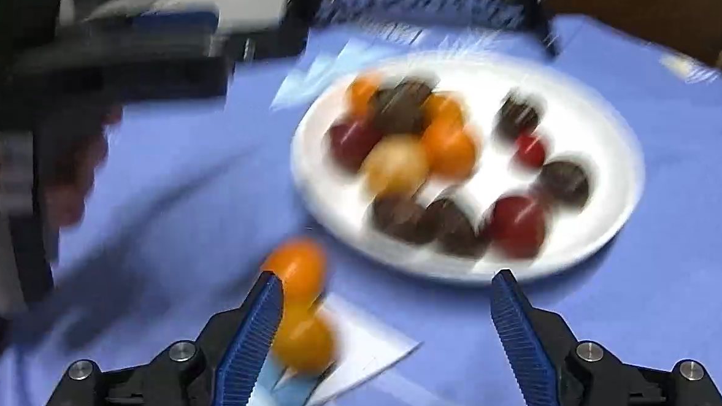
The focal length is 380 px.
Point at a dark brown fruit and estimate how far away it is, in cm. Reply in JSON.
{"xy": [397, 217], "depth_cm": 21.1}
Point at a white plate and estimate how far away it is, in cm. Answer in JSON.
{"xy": [585, 131], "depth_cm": 28.7}
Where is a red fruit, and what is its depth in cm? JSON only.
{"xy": [516, 222], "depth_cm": 19.2}
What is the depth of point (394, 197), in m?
0.223
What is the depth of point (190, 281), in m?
0.215
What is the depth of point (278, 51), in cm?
15.4
